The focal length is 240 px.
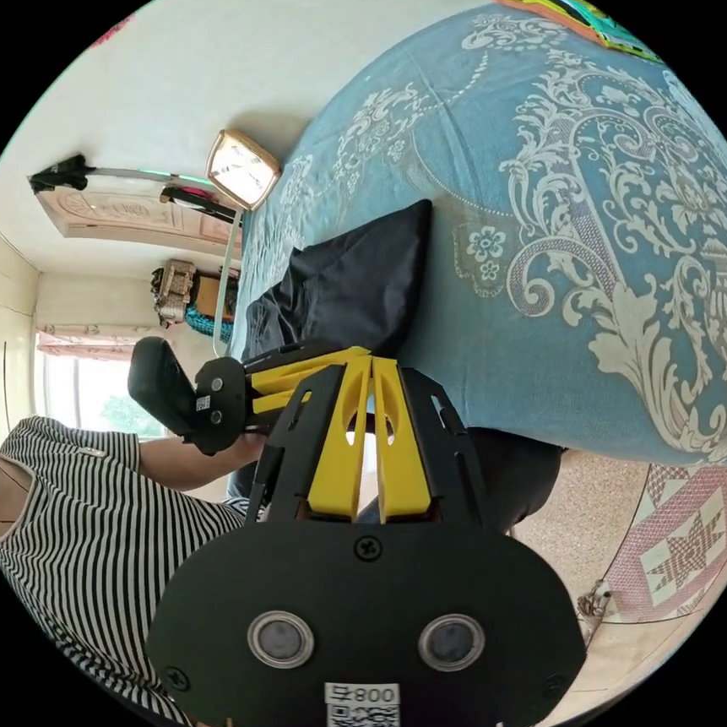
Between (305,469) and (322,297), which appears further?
(322,297)

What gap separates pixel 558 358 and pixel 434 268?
15.3cm

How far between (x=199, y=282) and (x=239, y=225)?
4.481 feet

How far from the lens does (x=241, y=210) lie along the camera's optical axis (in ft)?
3.445

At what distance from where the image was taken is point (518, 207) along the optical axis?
0.536ft

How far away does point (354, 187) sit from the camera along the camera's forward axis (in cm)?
37.6

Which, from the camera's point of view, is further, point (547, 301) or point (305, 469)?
point (547, 301)

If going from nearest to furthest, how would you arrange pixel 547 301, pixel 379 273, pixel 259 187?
pixel 547 301 → pixel 379 273 → pixel 259 187

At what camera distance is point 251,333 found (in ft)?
2.224

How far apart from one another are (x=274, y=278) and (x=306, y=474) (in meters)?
0.707

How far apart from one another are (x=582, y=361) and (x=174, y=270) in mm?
2687

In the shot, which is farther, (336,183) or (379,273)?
(336,183)

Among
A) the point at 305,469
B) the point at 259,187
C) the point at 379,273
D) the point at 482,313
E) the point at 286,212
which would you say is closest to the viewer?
the point at 305,469

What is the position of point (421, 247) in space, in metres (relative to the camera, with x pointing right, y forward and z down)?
(0.064, 0.243, -0.129)

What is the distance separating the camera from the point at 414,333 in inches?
9.89

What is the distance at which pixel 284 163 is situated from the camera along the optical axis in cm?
75.1

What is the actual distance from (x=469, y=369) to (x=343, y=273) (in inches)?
9.44

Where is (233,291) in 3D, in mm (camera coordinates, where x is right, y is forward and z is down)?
(-1372, 2237, -758)

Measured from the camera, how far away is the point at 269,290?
599 millimetres

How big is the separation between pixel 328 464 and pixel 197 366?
11.113 feet

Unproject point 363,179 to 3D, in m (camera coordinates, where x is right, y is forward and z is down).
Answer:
(-0.002, 0.355, -0.331)

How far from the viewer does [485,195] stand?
0.189 metres

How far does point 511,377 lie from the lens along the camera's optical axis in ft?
0.549
